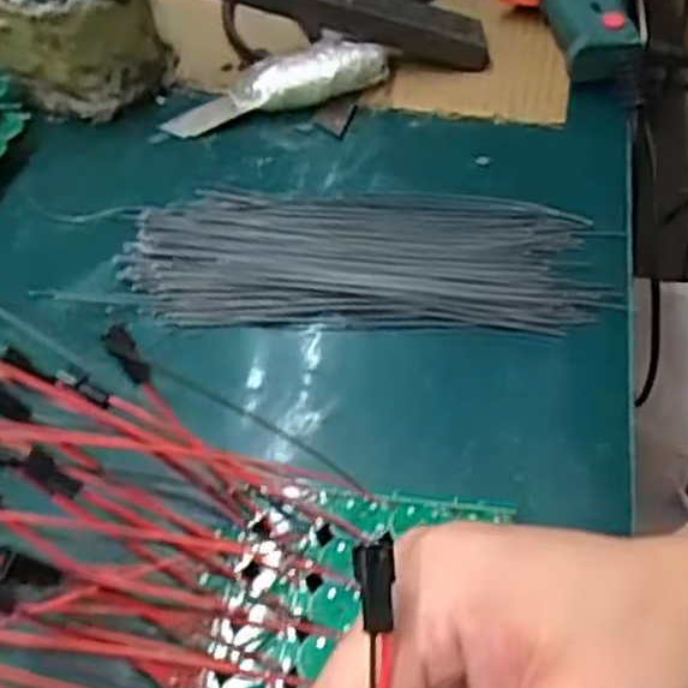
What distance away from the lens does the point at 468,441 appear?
14.13 inches

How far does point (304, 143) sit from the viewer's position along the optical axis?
0.517 m

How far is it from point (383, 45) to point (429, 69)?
0.092 ft

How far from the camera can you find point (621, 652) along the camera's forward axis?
0.192m

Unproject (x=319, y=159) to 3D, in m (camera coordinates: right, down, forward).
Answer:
(-0.011, -0.093, 0.501)

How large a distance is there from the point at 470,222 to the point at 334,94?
11.9cm

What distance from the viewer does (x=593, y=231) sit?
44.6 cm

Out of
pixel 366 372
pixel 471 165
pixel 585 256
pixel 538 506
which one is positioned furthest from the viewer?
pixel 471 165

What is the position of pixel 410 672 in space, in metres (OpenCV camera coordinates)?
(0.014, 0.072, 0.196)

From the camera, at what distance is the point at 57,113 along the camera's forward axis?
1.734ft

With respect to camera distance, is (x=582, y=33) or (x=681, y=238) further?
(x=681, y=238)

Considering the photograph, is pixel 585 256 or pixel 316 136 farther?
pixel 316 136

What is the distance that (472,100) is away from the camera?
528mm

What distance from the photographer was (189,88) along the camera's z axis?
551 millimetres

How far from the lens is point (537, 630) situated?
0.194 meters

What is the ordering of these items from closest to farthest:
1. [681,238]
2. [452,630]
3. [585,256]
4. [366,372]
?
[452,630] → [366,372] → [585,256] → [681,238]

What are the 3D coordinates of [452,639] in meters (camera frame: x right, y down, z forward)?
(0.024, 0.064, 0.196)

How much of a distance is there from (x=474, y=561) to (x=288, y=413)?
18.6cm

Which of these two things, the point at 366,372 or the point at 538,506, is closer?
the point at 538,506

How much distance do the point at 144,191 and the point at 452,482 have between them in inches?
9.18

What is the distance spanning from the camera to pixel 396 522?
329 millimetres

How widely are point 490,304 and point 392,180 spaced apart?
9.8cm

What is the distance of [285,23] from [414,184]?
0.424 feet
